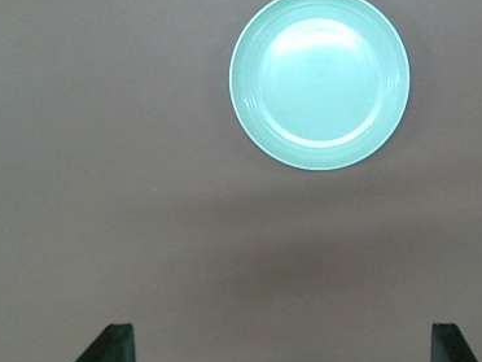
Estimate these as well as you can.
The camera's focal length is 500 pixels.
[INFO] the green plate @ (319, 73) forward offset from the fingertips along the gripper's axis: 16 inches
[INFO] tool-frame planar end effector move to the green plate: Right 1 inch and up 4 inches
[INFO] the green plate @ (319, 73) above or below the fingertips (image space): Above
